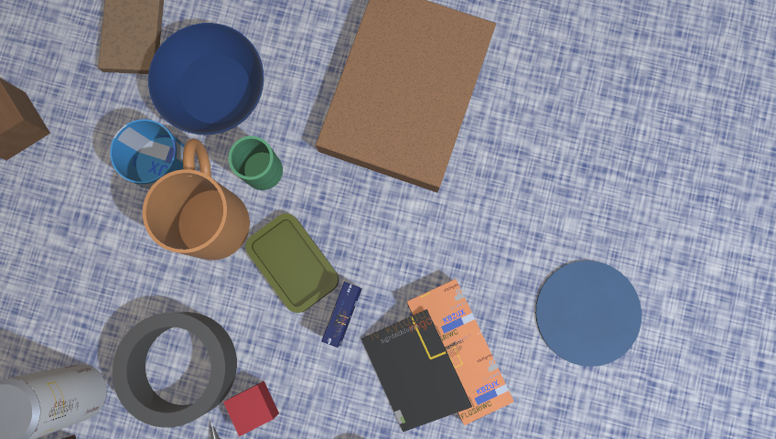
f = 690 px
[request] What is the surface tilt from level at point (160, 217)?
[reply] Roughly 90°.
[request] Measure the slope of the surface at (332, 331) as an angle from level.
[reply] Roughly 0°.
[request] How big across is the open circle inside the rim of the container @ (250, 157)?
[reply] Roughly 3.5 cm.
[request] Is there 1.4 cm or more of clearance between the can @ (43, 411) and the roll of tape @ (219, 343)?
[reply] Yes.
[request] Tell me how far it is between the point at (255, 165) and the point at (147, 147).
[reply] Roughly 11.1 cm.
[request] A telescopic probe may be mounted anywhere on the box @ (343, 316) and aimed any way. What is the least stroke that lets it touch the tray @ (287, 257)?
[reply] Roughly 0.8 cm.
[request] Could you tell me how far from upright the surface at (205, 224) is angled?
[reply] Roughly 90°.
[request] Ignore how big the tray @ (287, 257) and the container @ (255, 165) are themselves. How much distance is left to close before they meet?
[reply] Roughly 3.1 cm.
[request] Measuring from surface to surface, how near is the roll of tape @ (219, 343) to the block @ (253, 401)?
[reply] Roughly 0.5 cm.
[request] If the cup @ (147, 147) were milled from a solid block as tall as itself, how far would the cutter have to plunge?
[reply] Roughly 5.7 cm.
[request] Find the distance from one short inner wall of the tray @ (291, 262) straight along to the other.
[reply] Roughly 7.7 cm.
